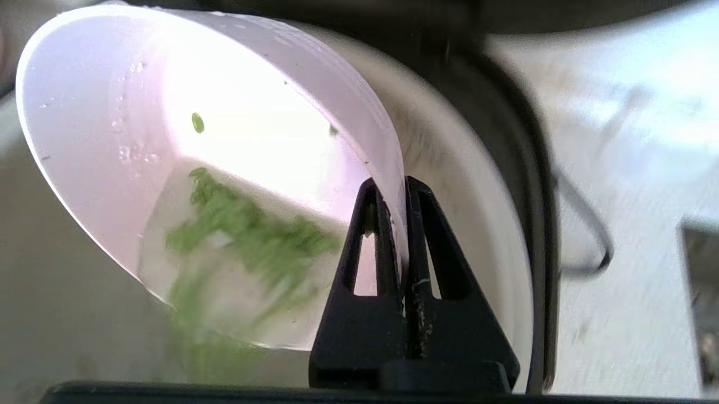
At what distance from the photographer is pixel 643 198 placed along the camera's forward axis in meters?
0.395

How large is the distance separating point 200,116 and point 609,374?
1.278 ft

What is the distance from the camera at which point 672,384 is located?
328mm

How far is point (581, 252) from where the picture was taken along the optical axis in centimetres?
36.4

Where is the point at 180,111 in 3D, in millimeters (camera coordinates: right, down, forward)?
(-76, -38, 152)

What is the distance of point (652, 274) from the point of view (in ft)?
1.197

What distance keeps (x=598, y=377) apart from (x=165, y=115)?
0.393m

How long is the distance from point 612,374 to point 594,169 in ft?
0.689

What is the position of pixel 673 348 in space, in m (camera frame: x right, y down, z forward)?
(0.294, 0.139, 0.340)

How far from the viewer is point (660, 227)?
0.385 meters

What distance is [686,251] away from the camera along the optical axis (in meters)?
0.379

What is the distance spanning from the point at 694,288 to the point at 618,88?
21.9 cm

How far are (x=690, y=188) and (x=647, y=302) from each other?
15.3cm

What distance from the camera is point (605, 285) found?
1.165 feet

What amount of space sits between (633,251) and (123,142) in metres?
0.446

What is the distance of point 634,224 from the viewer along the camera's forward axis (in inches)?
15.07

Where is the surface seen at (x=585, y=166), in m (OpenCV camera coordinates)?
(0.248, -0.039, 0.402)

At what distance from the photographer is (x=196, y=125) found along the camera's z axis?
155 mm
